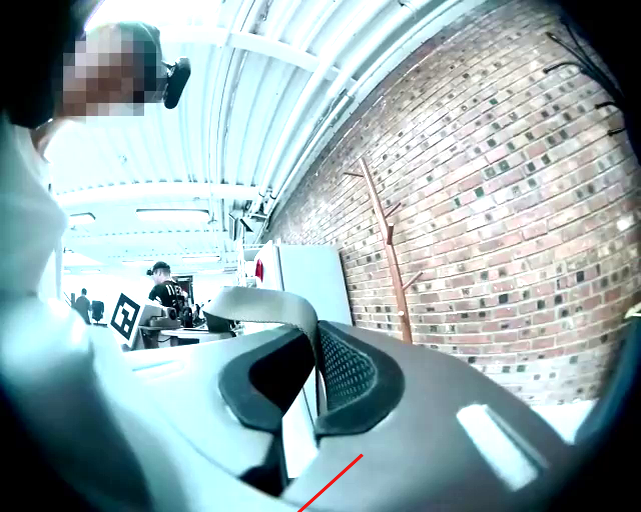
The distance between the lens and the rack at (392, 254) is 20 inches.
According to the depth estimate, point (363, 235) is 41 inches from the camera.
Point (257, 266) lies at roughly 41 inches from the camera.
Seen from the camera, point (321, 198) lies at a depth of 58 inches.
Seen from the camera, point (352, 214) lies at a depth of 44 inches.
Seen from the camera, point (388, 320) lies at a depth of 35 inches.
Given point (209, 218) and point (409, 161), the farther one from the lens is point (209, 218).
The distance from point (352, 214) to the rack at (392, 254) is 27 inches.
